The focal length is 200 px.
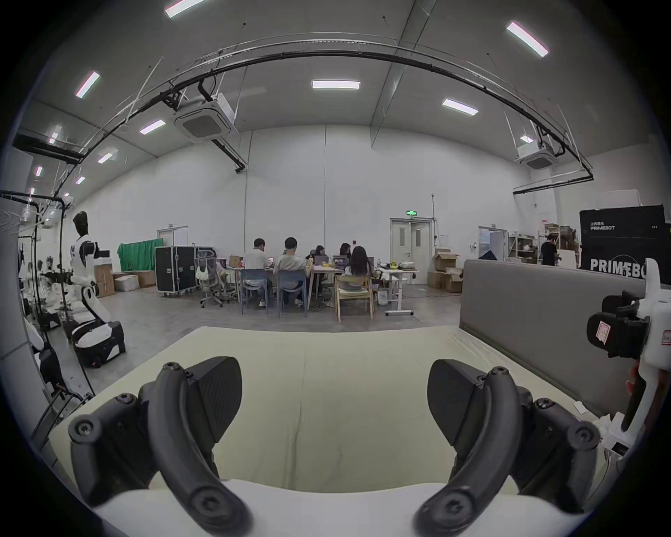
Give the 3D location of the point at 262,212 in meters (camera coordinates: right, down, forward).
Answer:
(-2.351, -1.816, 5.920)

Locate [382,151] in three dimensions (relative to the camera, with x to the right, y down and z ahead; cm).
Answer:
(157.7, -402.1, 590.3)

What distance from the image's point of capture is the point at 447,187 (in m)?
6.111

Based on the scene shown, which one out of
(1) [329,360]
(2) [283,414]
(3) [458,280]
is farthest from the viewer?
(3) [458,280]

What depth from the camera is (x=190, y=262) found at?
4612mm

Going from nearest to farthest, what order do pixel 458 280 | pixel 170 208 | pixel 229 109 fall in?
pixel 229 109
pixel 458 280
pixel 170 208

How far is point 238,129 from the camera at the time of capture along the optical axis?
5.412 m

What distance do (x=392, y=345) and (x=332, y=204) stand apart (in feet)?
18.043

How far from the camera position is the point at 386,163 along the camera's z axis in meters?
5.951

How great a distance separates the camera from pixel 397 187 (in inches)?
237.83

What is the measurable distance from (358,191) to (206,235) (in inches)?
211.55

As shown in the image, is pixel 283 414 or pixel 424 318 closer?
pixel 283 414

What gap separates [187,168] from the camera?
220.16 inches

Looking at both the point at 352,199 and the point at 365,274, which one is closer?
the point at 365,274

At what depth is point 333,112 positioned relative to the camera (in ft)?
16.698

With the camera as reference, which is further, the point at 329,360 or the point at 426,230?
the point at 426,230

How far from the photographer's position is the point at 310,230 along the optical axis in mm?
6039

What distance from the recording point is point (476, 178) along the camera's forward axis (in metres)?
6.115

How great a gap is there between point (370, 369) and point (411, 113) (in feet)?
23.381

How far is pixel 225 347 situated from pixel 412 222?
6509 millimetres

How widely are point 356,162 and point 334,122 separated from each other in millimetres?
1717

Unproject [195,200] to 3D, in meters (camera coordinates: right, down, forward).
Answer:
(-5.074, -2.479, 5.742)

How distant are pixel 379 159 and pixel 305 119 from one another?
285.6cm
